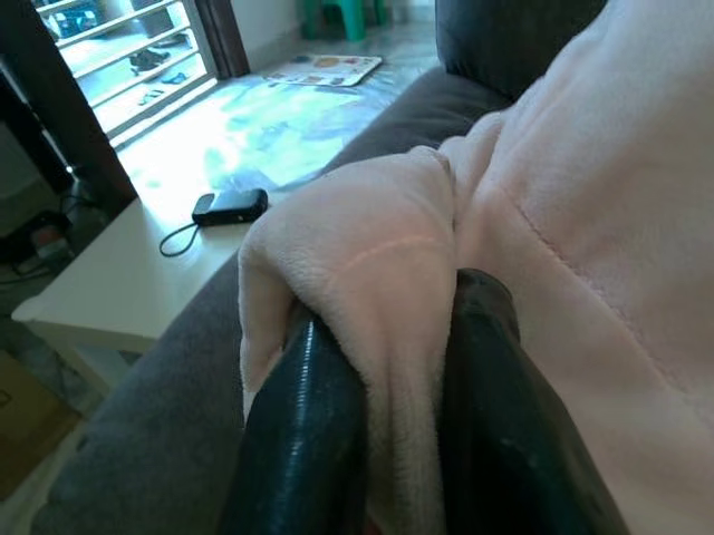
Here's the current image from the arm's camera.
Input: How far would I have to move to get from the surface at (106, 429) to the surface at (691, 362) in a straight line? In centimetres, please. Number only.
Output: 26.0
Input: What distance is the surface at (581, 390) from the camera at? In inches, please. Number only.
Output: 3.3
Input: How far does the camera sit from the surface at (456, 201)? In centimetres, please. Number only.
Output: 10.4
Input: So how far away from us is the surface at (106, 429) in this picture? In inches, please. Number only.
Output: 9.4
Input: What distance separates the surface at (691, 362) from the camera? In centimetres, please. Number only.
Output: 7.8
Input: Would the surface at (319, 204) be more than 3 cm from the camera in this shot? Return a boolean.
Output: True
